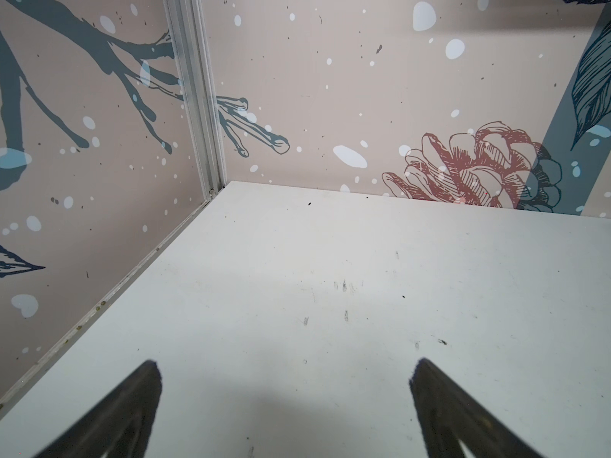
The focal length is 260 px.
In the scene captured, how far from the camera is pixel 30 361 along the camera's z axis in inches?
9.62

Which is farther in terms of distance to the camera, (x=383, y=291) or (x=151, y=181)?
(x=151, y=181)

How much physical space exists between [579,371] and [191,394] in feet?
1.006

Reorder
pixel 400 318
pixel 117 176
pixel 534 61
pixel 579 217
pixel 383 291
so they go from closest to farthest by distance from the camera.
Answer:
pixel 400 318 → pixel 383 291 → pixel 117 176 → pixel 534 61 → pixel 579 217

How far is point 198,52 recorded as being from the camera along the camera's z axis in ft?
1.322

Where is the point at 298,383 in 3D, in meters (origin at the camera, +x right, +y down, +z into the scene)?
(-0.007, 0.114, 0.206)

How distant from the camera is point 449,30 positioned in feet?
1.211

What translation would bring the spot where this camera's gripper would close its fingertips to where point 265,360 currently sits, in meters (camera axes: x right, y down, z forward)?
(-0.026, 0.055, 0.125)

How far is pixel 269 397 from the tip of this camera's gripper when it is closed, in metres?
0.126

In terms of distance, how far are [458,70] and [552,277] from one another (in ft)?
0.926

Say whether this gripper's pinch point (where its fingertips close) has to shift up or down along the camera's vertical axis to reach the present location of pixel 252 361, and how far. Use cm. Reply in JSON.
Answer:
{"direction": "down", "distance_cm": 5.6}

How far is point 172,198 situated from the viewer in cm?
43.0

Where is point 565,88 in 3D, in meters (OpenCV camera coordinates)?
(0.355, -0.182, 0.384)

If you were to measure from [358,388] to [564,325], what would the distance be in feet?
0.682

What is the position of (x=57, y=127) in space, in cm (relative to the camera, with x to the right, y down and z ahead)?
(-25.9, -9.9, 24.3)

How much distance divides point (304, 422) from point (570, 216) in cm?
47.6

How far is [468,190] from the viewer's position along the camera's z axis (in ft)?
1.530

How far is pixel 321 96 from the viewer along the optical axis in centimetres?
43.3

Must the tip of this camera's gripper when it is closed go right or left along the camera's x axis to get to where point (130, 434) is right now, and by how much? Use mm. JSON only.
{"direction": "left", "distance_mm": 46}

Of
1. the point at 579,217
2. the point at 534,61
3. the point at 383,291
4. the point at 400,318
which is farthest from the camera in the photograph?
the point at 579,217

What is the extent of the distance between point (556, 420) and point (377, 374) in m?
0.119

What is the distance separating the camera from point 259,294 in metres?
0.275

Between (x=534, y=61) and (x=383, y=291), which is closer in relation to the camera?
(x=383, y=291)

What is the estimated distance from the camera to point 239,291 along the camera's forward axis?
0.278 metres

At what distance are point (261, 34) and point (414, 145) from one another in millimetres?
302

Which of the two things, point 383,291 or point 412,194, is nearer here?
point 383,291

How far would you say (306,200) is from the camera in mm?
440
